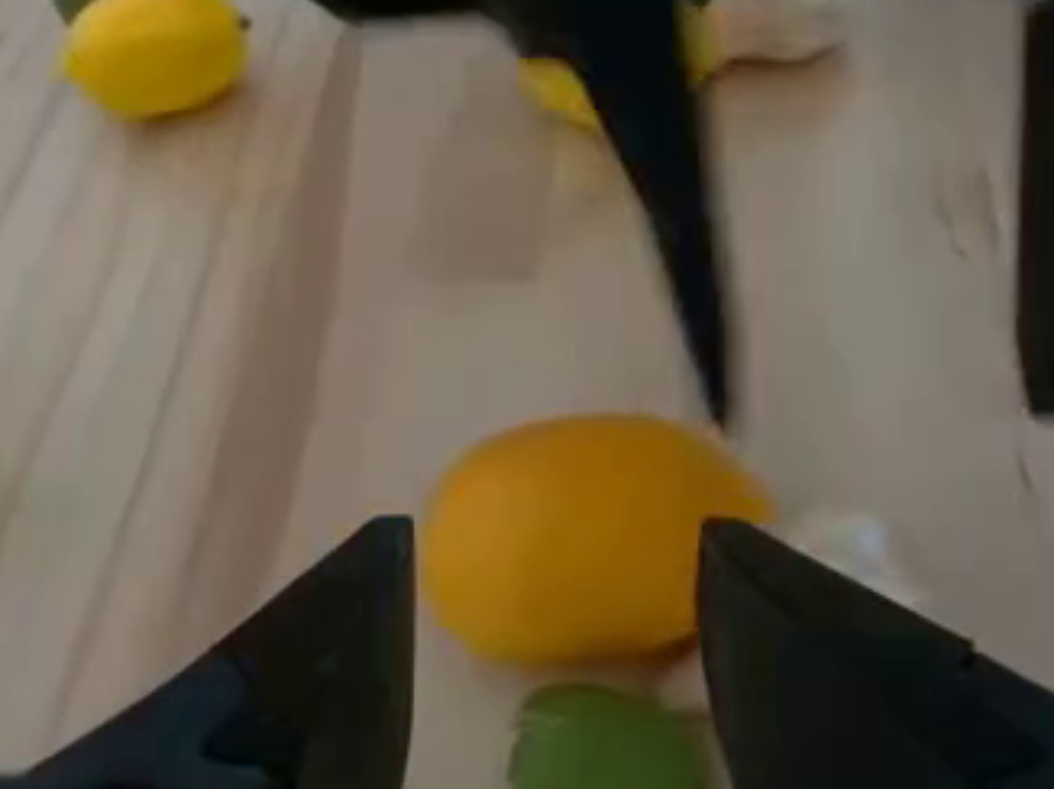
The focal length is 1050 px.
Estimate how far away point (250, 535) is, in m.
0.300
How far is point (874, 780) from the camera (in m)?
0.070
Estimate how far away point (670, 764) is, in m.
0.214
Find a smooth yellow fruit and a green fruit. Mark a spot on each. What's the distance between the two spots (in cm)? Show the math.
Smooth yellow fruit: at (577, 499), depth ≈ 23.1 cm
Green fruit: at (606, 758), depth ≈ 21.2 cm
Difference across the image ≈ 5.1 cm
Depth difference = 23.1 - 21.2 = 1.9 cm
Straight-line distance = sqrt(difference across the image^2 + depth difference^2) = sqrt(5.1^2 + 1.9^2) = 5.4 cm
